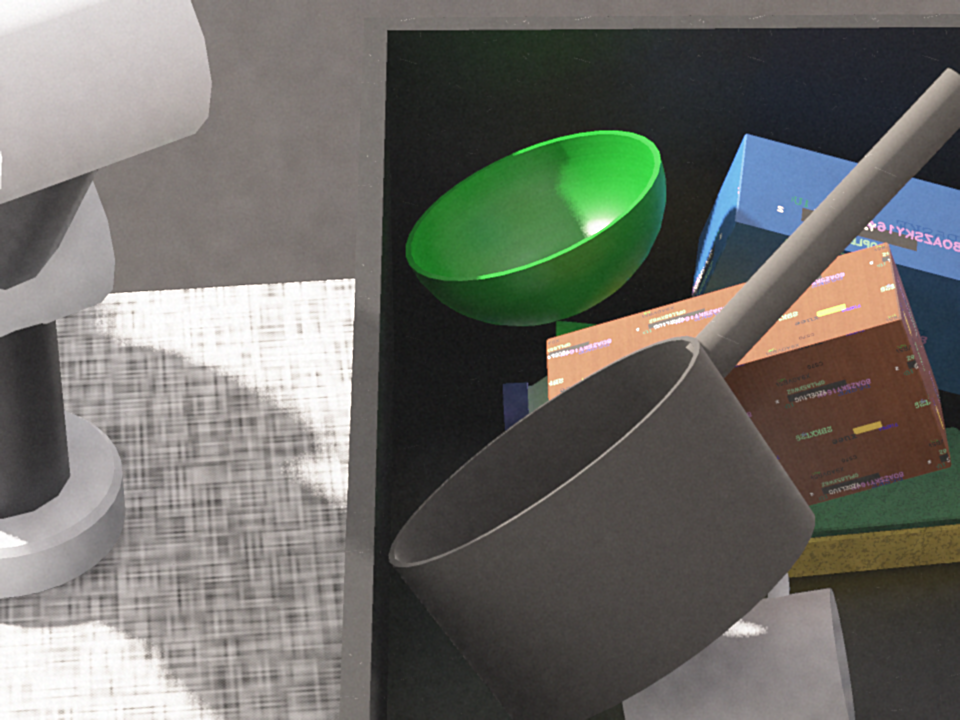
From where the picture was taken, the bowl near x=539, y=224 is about 1.91 m away.
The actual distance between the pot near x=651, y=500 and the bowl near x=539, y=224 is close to 0.39 m.
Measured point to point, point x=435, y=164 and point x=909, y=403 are 0.37 m apart.
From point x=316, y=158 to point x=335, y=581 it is 0.60 m.
